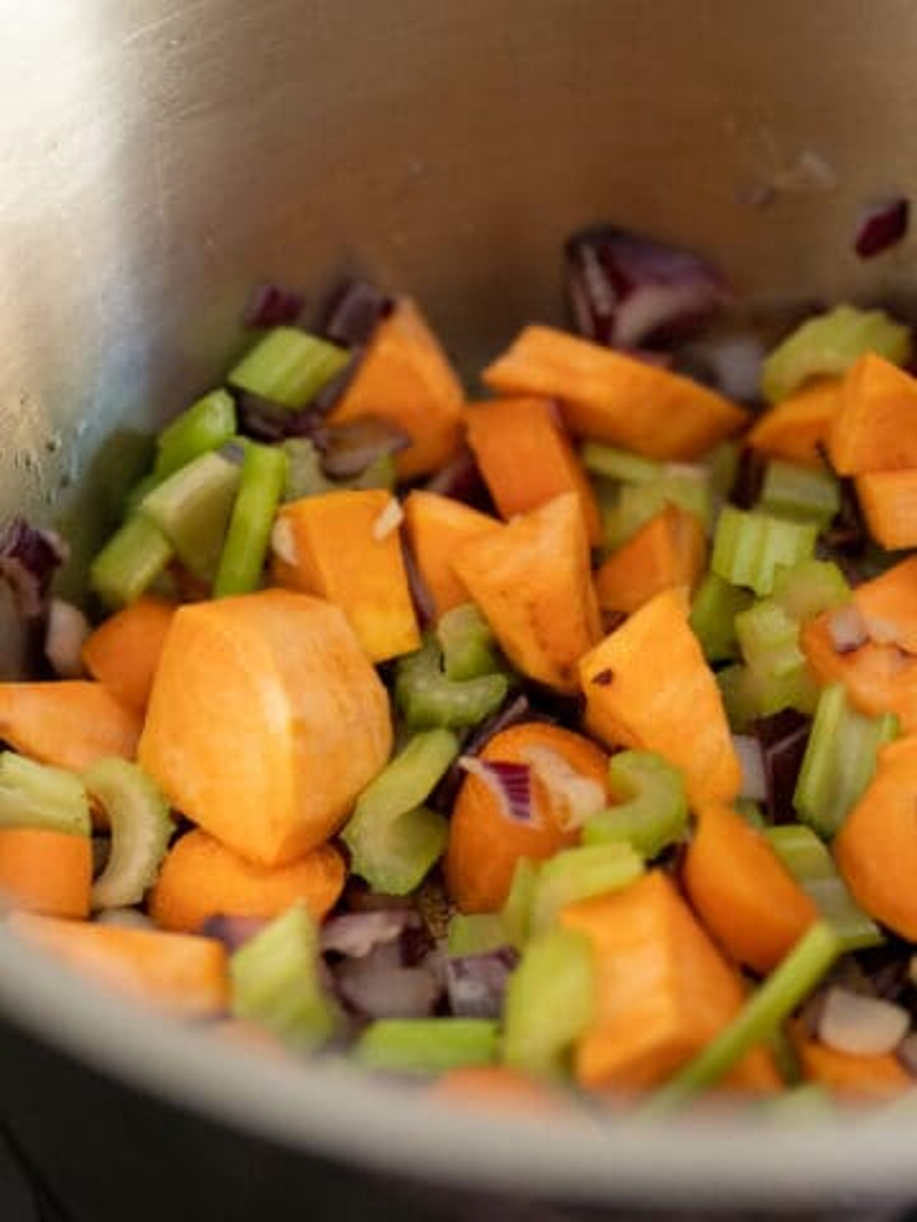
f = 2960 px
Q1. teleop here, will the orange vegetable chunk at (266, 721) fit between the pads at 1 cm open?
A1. No

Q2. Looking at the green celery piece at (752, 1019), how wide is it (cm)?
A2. 0.5 cm

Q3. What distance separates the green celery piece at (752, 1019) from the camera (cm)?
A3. 36.1 cm

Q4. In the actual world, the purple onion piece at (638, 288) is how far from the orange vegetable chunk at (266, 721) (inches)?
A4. 4.5 in

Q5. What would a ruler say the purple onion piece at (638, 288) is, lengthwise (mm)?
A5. 26 mm

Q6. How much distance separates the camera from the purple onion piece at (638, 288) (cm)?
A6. 47.8 cm

